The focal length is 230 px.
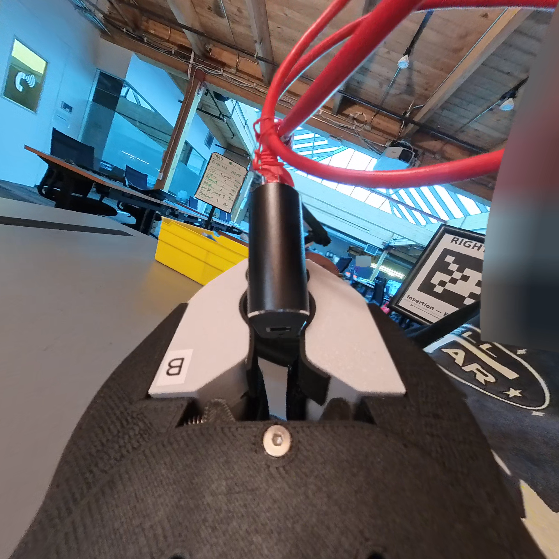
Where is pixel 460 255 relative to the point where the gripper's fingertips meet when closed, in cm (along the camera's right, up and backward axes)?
(50.9, 5.7, -51.4)

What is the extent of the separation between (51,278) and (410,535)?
399mm

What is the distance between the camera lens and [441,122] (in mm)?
3399

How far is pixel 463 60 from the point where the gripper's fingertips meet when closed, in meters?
3.83

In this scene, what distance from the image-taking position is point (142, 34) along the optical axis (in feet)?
13.14

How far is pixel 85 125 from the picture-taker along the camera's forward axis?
4.48 m

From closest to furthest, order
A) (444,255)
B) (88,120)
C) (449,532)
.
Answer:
1. (449,532)
2. (444,255)
3. (88,120)

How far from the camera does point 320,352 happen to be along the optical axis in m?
0.07

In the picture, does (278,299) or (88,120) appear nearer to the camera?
(278,299)

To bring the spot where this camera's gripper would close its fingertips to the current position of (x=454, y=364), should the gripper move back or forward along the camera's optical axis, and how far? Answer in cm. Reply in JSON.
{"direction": "forward", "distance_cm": 8.2}

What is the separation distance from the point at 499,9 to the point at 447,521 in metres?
3.60

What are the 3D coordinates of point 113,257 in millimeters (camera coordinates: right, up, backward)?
(-323, 43, -457)

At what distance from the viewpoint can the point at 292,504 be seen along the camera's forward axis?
4.1 cm

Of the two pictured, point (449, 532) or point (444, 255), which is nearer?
point (449, 532)

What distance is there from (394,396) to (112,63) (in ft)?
21.17

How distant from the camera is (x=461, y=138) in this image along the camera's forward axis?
3.51 m

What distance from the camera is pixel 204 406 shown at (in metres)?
0.06

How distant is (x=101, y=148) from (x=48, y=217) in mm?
5470

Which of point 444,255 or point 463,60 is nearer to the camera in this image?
point 444,255

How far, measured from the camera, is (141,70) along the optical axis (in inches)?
173.23

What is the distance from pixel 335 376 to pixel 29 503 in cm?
15.3

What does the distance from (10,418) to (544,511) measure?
0.29m

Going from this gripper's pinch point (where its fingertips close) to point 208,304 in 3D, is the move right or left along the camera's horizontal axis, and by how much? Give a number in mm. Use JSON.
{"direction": "left", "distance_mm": 27}

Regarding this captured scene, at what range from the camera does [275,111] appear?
4.14 meters

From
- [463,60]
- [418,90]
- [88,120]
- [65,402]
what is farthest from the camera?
[88,120]

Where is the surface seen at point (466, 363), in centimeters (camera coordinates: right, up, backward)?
(17.6, -7.9, -22.1)

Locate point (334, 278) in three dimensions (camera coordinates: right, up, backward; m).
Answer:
(0.025, 0.000, -0.108)
